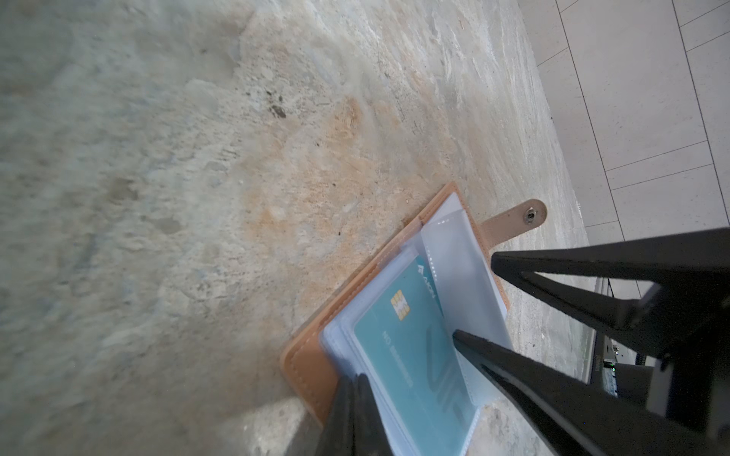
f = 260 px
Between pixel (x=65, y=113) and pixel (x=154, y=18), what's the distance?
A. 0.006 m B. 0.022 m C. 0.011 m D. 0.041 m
D.
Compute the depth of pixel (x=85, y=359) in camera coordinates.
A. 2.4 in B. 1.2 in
A.
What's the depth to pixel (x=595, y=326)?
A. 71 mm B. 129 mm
B.
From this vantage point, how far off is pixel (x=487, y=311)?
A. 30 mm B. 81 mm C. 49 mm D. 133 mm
D.
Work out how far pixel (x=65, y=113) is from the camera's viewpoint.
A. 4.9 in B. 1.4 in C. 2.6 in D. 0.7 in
C.
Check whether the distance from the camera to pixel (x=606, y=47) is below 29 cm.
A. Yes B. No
B.
